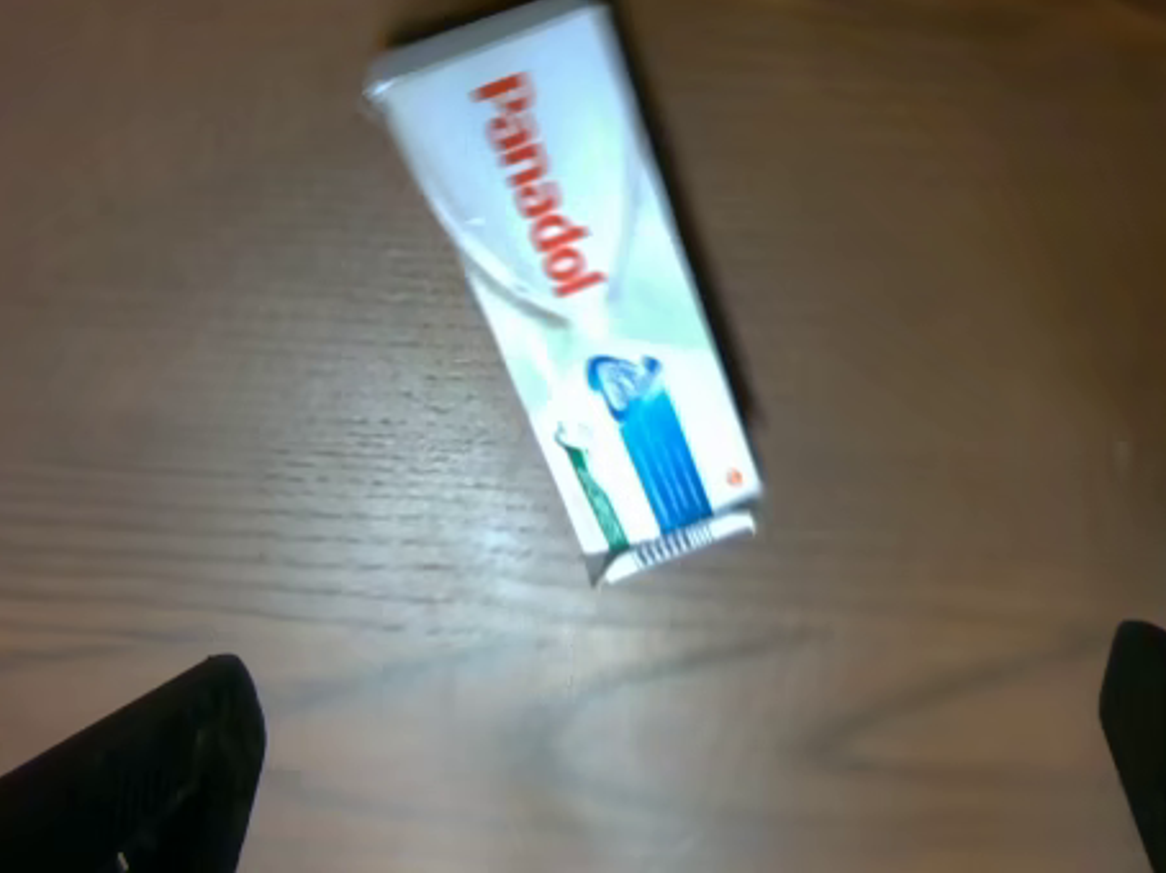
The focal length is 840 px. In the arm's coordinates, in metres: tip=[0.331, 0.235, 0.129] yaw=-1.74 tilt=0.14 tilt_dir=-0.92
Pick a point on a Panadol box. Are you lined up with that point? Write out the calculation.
Panadol box: pixel (568, 296)
Where the gripper would land: (621, 404)
Offset right in the picture ≈ -0.012 m
Offset up in the picture ≈ 0.026 m
Picture right, in the arm's axes = (cos(yaw), sin(yaw)) = (cos(-1.74), sin(-1.74)) = (-0.168, -0.986)
Picture up, in the arm's axes = (-sin(yaw), cos(yaw)) = (0.986, -0.168)
Move = offset right · picture right + offset up · picture up = -0.012 · (-0.168, -0.986) + 0.026 · (0.986, -0.168) = (0.028, 0.007) m
New position = tip + move = (0.331, 0.235) + (0.028, 0.007) = (0.359, 0.242) m
Distance to move = √(0.028² + 0.007²) = 0.029 m
Lined up (within 0.02 m)? 0.029 ≥ 0.02, so no
